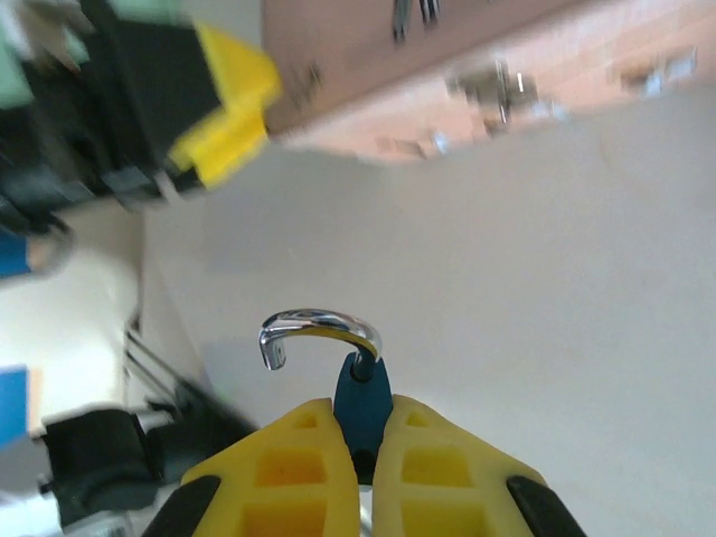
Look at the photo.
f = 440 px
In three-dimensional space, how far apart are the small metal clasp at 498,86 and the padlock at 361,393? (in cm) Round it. About 13cm, straight-line.
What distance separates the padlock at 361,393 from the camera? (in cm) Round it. Somewhere near 9cm.
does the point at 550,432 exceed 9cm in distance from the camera Yep
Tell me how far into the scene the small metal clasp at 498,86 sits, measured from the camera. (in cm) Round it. It's 16cm away.
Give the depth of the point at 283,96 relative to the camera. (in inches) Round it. It's 9in away.
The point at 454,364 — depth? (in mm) Roughly 247mm.
